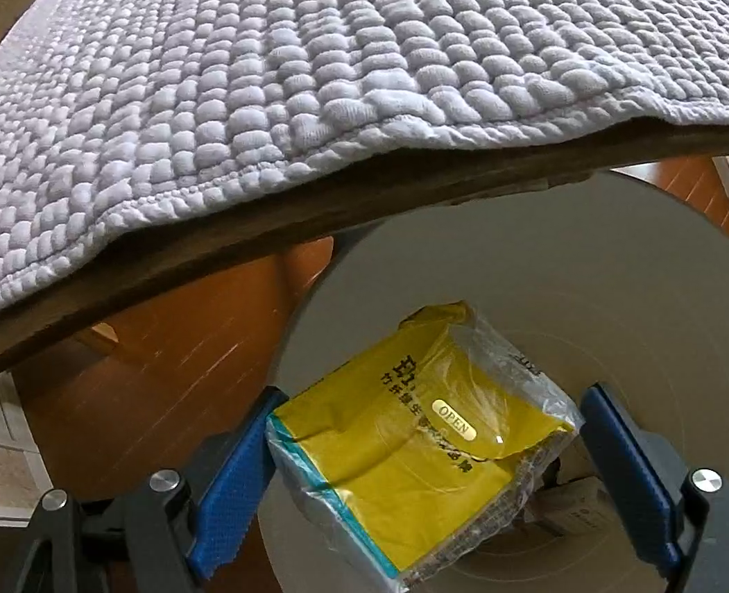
pixel of the white round bin: (644, 319)
grey quilted cloth pixel: (297, 63)
pixel of the yellow tissue packet: (408, 458)
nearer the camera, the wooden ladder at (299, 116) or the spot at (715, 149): Wooden ladder not visible
